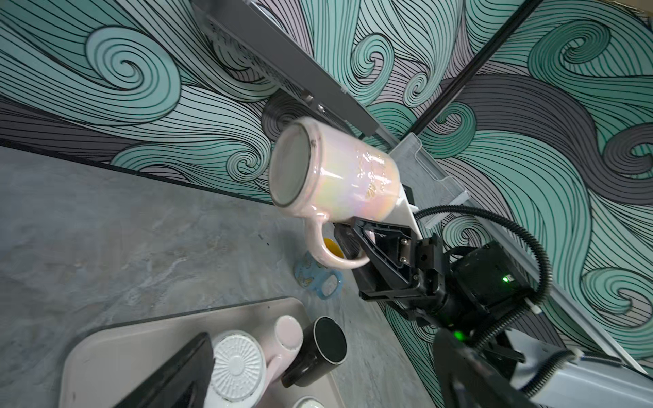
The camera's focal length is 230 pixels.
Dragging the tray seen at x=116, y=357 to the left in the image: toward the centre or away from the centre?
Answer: away from the centre
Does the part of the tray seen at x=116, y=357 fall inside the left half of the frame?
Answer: yes
